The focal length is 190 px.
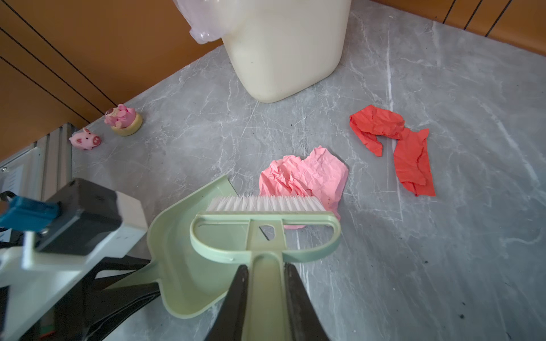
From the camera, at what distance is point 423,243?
194 mm

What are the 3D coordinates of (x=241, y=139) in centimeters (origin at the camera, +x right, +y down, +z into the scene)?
(-4.2, -3.9, 31.1)

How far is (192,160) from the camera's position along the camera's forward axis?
0.311 metres

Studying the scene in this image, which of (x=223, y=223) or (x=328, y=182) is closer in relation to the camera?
(x=223, y=223)

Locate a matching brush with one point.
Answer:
[266, 227]

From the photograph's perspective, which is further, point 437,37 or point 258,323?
point 437,37

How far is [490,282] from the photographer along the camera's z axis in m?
0.171

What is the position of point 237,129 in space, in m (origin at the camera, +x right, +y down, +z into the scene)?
(-0.049, -0.057, 0.323)

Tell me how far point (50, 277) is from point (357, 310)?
232 mm

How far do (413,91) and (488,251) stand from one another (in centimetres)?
21.0

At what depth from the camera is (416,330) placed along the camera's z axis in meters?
0.165

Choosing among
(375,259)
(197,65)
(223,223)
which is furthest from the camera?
(197,65)

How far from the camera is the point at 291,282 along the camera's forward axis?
7.1 cm

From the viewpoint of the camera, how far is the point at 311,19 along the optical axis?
0.800 feet

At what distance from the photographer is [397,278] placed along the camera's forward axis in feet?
0.606

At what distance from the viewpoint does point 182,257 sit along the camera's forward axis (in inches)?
9.01

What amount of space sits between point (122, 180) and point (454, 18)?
0.658m

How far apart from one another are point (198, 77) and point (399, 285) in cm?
46.6

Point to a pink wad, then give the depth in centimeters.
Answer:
(304,177), 25.2 centimeters
